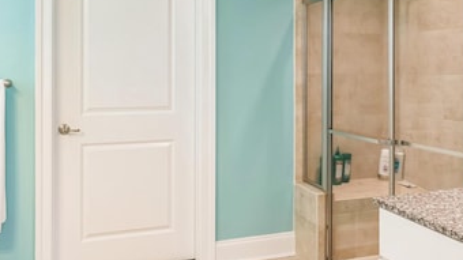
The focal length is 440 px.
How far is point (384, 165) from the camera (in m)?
2.44
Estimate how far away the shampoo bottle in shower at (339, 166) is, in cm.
270.9
